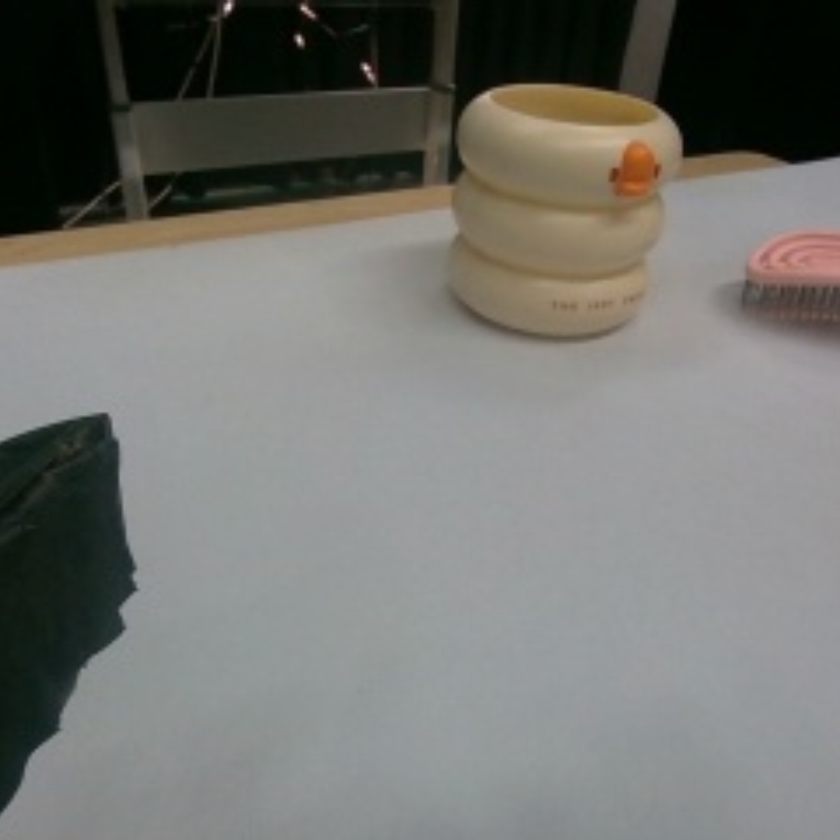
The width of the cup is 0.097 metres.
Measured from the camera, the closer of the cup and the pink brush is the cup.
